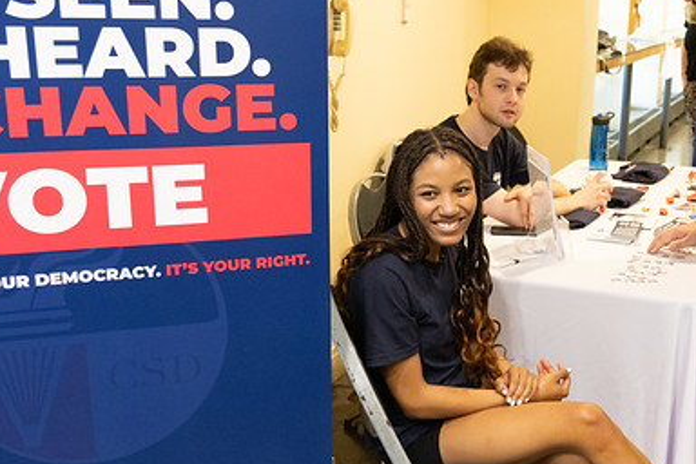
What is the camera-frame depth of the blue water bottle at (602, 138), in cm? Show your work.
Opposite edges: (603, 112), (597, 171)
Physical size across the view ≈ 21.7 cm
Size in pixels = √((603 - 597)² + (171 - 112)²) = 59 px
Focal length ≈ 910 px
Distance from the camera = focal length · physical size / size in pixels = 910 · 21.7 / 59 = 334.7 cm
